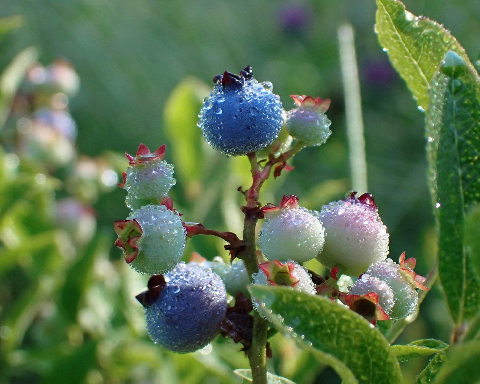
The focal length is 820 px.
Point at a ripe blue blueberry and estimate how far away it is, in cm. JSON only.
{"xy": [185, 308], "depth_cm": 8.9}
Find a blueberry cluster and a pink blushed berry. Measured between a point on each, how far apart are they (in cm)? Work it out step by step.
Blueberry cluster: at (278, 236), depth ≈ 8.6 cm
Pink blushed berry: at (353, 235), depth ≈ 8.8 cm
Offset across the image ≈ 0.8 cm
Depth offset = 8.8 - 8.6 = 0.2 cm
Total distance = √(offset across the image² + depth offset²) = √(0.8² + 0.2²) = 0.8 cm
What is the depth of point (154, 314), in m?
0.091
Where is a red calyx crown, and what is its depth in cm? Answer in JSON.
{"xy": [312, 103], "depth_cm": 9.3}
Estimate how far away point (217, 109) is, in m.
0.088
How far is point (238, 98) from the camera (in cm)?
8.8
